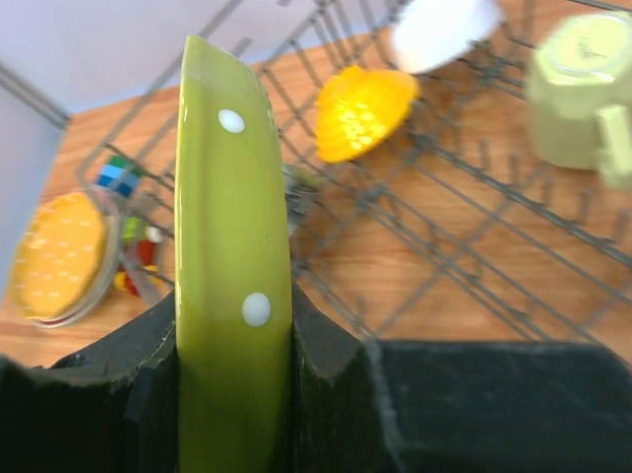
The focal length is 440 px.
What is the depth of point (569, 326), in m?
0.36
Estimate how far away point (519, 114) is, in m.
0.46
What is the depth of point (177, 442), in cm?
9.0
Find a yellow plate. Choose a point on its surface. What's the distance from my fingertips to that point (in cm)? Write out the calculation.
Where the fingertips would meet: pixel (242, 279), depth ≈ 14.9 cm
Yellow plate: pixel (62, 245), depth ≈ 65.5 cm
Forward = object depth - fingertip depth = 65.5 - 14.9 = 50.6 cm
Right of the fingertips ≈ -29.1 cm
Down from the fingertips ≈ 1.0 cm
Distance = √(forward² + right² + down²) = √(50.6² + (-29.1)² + 1.0²) = 58.4 cm
